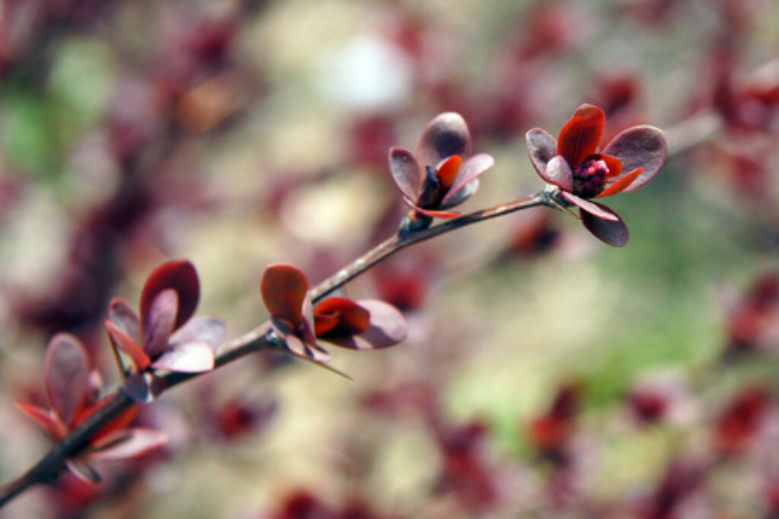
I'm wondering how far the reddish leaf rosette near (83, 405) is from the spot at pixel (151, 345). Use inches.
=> 0.8
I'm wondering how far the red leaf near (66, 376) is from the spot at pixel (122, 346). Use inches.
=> 0.7
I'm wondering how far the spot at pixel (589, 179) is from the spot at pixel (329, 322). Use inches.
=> 1.7
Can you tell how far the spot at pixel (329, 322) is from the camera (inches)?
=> 6.1
